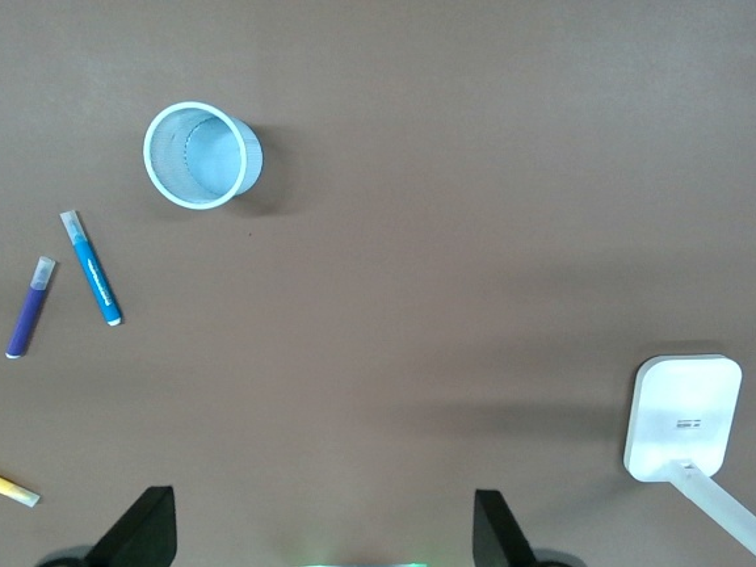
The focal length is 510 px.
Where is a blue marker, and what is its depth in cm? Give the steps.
Position in the image: (85, 255)
Edges: (67, 212), (117, 325)
Size in the image = sqrt((117 - 67)**2 + (325 - 212)**2) = 124 px
Real size ~ 13.3 cm
Distance = focal length * real size / size in the image = 510 * 13.3 / 124 = 54.7 cm
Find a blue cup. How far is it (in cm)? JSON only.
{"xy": [201, 154], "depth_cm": 52.8}
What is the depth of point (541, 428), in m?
0.633
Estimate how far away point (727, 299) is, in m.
0.583
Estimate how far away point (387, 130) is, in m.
0.527
